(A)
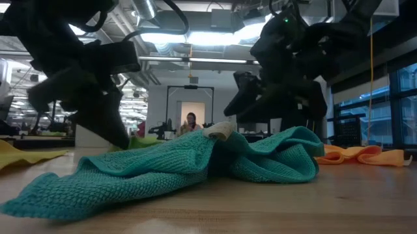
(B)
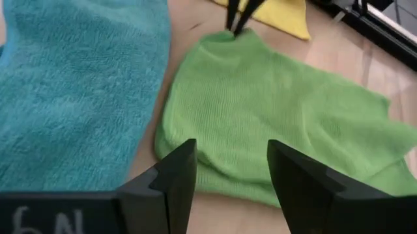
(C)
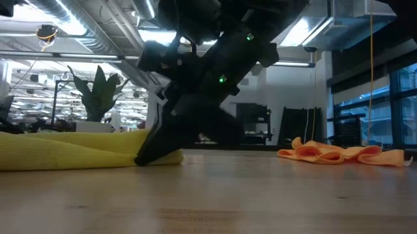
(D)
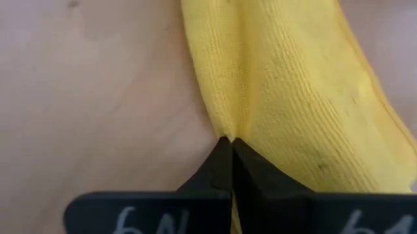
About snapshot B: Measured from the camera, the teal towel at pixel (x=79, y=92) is 137 millimeters away.
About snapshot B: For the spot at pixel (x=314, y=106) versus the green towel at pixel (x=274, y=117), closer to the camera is the green towel at pixel (x=274, y=117).
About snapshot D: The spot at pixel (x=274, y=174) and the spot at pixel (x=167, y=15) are 95 millimeters apart.
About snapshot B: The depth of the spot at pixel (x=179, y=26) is 244 millimeters.
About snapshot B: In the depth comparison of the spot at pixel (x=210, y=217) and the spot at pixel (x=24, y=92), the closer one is the spot at pixel (x=24, y=92).
